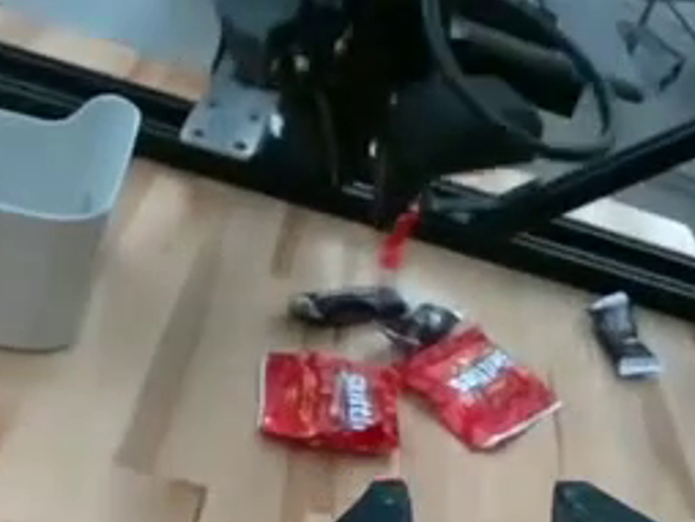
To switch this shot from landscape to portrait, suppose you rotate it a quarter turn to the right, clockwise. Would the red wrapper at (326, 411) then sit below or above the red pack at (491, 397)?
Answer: Above
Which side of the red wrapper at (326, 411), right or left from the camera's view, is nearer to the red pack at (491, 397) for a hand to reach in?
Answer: Right
